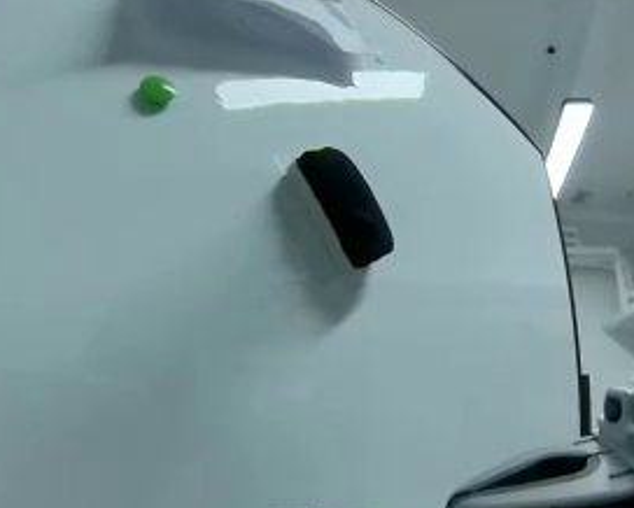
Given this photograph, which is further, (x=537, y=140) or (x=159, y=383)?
(x=537, y=140)

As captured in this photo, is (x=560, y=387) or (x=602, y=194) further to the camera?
(x=602, y=194)

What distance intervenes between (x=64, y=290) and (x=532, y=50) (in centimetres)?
312.9

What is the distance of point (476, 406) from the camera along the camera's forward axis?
0.353m

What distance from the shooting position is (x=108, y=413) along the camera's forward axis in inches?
6.72

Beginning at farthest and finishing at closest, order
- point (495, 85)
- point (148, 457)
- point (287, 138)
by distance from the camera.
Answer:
1. point (495, 85)
2. point (287, 138)
3. point (148, 457)

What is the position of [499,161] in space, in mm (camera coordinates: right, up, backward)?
(327, 177, -613)

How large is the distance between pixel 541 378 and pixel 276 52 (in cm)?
56.8

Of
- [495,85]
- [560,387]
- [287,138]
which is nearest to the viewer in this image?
[287,138]

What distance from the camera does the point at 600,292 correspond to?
10.593 ft

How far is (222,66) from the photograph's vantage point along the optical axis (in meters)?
0.324

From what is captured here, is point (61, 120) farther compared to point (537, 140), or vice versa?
point (537, 140)

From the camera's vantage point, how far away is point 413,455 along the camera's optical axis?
0.279 metres

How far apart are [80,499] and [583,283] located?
14.408ft

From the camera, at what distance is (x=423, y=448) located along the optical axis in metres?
0.288

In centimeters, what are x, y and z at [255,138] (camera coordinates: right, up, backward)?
(-5.3, 10.2, -31.0)

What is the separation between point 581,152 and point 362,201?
3.639 m

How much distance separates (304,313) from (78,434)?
7.01 inches

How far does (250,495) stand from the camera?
0.193m

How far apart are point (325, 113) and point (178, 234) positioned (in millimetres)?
217

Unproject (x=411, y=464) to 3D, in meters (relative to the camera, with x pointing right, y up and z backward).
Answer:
(0.089, -0.188, -0.274)

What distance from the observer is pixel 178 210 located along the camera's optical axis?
0.809 feet

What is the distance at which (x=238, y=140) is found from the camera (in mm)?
300
